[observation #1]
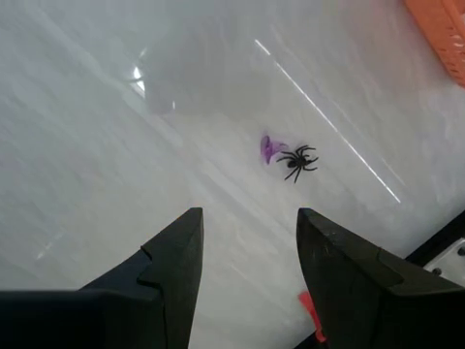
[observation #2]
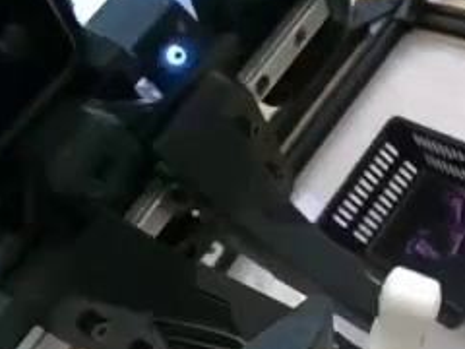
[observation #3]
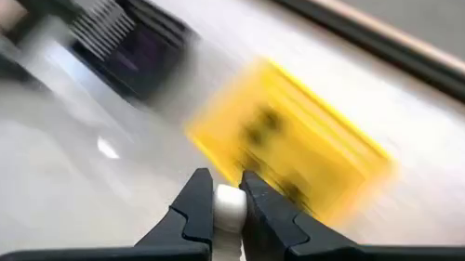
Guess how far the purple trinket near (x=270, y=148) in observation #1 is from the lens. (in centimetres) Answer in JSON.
{"value_cm": 26.3}
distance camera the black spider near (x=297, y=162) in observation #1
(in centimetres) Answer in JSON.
{"value_cm": 27.0}
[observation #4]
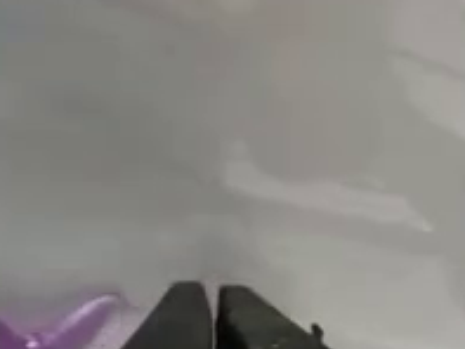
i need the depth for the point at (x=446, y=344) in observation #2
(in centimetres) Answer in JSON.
{"value_cm": 40.5}
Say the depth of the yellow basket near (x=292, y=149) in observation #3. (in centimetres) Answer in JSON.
{"value_cm": 33.2}
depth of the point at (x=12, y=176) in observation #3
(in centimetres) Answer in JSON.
{"value_cm": 39.6}
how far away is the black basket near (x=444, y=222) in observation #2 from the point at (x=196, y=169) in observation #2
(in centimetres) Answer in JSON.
{"value_cm": 33.9}
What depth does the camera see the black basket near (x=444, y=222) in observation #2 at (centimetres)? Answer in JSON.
{"value_cm": 45.4}
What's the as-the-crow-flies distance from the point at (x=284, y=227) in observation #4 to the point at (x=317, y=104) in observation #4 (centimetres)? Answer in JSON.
{"value_cm": 2.1}
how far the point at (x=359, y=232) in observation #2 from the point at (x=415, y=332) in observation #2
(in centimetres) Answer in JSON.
{"value_cm": 35.6}
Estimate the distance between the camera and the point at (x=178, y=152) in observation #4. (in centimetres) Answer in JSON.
{"value_cm": 12.2}
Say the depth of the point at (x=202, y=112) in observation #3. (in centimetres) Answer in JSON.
{"value_cm": 37.3}
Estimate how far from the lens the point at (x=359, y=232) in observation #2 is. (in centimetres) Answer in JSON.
{"value_cm": 48.5}
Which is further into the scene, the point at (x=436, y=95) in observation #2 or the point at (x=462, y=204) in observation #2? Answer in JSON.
{"value": "point at (x=436, y=95) in observation #2"}
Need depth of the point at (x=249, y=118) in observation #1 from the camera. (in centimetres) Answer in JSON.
{"value_cm": 25.4}
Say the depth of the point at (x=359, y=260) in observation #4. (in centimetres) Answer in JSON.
{"value_cm": 13.7}
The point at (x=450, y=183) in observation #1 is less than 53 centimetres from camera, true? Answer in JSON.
{"value": true}
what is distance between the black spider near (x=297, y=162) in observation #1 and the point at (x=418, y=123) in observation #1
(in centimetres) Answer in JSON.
{"value_cm": 10.7}
